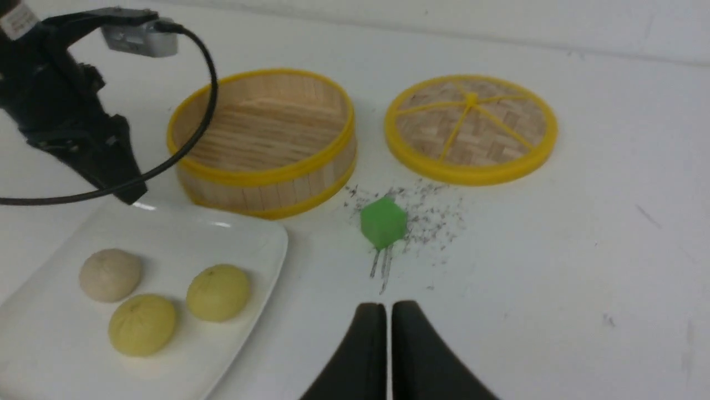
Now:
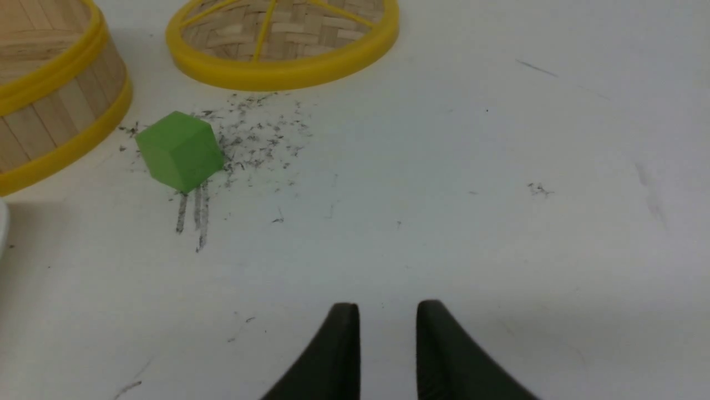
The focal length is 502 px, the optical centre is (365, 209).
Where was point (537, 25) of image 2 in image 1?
[669, 174]
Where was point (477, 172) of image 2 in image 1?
[570, 293]
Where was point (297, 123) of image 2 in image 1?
[457, 215]
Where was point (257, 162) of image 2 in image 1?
[425, 239]
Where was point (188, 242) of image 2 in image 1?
[375, 285]
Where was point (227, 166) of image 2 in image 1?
[406, 237]
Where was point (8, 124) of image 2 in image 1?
[292, 183]
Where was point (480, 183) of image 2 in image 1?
[569, 301]
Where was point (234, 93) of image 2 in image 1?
[420, 178]
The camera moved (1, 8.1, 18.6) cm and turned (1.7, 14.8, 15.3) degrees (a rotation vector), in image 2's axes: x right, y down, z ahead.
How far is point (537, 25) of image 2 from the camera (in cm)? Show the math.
In image 1: (669, 174)
Lens distortion: small
Without the rotation = (669, 174) rotated by (-1.7, -14.8, -15.3) degrees = (498, 137)
Shift in y = 137 - 25 = 112 px
Pixels from centre = 137 - 209 = -72 px
Depth = (focal length · move down - pixels from centre · move ahead) / shift = (502 · 8.1 - (-72) · 18.6) / 112 = (4066.2 - (-1339.2)) / 112 = 5405.4 / 112 = 48.3 cm
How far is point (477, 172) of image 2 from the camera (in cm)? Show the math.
In image 1: (570, 293)
Lens distortion: small
Without the rotation = (570, 293) rotated by (-1.7, -14.8, -15.3) degrees = (448, 265)
Shift in y = 265 - 172 = 93 px
Pixels from centre = 265 - 209 = 56 px
Depth = (focal length · move down - pixels from centre · move ahead) / shift = (502 · 8.1 - 56 · 18.6) / 93 = (4066.2 - 1041.6) / 93 = 3024.6 / 93 = 32.5 cm
